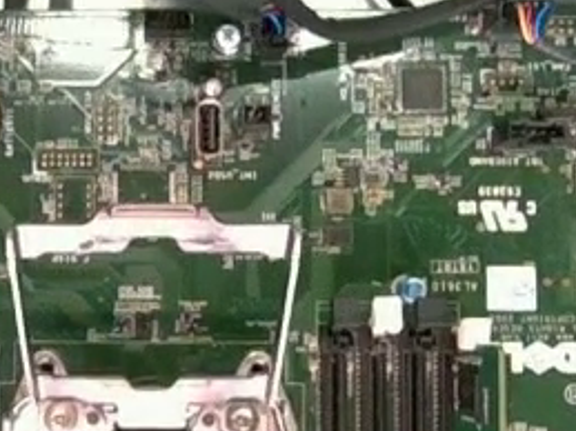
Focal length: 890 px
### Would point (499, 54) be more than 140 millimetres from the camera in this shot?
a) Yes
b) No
a)

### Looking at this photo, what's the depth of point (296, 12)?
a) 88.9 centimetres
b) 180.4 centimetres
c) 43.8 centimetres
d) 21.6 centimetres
d)

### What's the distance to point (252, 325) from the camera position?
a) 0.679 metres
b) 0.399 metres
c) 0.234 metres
c)

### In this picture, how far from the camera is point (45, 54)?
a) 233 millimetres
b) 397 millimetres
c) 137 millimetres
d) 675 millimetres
a)

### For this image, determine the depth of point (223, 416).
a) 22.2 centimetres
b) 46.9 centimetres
a)

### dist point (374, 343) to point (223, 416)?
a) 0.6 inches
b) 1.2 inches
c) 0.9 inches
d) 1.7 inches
d)

